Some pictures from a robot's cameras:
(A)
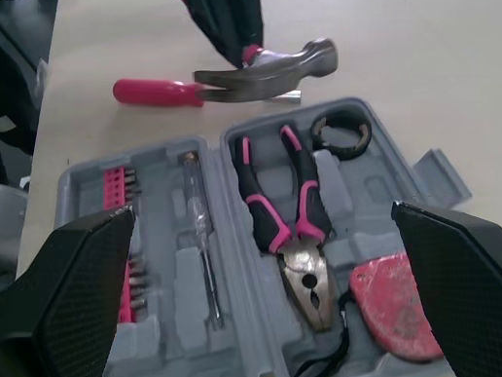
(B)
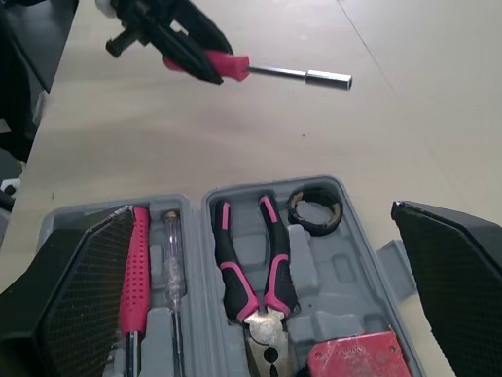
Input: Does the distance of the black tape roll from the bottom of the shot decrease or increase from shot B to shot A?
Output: increase
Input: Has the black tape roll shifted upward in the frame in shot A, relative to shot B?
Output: yes
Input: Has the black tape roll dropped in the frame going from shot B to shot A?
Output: no
